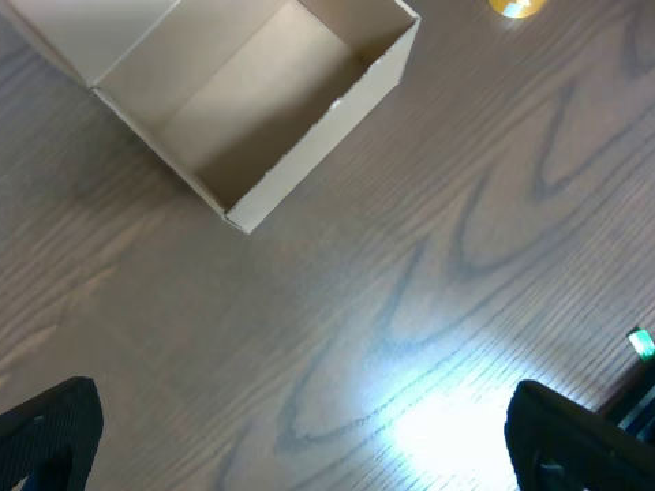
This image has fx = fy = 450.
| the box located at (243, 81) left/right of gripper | Left |
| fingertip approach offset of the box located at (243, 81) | 36 cm |
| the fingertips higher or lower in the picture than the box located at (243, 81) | Lower |
